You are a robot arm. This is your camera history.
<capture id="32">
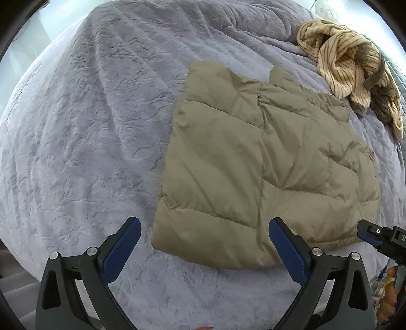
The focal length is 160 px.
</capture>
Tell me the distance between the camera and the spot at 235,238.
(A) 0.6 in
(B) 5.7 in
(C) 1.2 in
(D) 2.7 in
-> B
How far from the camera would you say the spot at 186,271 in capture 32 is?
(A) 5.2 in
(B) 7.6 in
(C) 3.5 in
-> B
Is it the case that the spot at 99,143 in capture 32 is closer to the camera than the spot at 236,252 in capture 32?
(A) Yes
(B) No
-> B
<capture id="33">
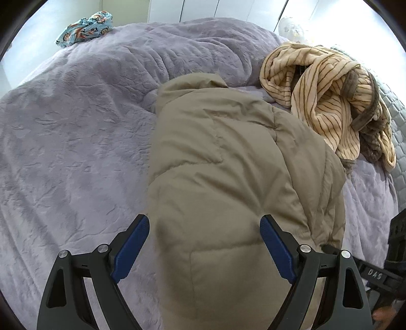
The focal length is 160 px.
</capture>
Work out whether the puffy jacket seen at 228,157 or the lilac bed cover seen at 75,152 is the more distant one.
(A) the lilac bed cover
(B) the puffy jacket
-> A
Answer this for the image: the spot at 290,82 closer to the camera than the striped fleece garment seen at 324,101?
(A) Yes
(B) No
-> B
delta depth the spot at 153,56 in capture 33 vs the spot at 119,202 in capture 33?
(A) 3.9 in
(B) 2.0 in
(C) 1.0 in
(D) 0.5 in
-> A
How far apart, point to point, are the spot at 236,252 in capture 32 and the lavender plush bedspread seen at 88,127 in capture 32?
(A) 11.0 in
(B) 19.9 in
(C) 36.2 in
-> A
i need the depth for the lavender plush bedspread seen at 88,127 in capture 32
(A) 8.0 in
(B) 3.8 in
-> A
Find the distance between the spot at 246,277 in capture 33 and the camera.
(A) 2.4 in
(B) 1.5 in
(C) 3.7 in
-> C
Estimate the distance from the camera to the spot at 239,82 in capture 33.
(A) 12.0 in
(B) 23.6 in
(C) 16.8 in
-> C
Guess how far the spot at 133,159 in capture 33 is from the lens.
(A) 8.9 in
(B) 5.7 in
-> A
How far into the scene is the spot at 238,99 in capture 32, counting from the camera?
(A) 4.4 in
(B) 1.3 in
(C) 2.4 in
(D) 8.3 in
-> D
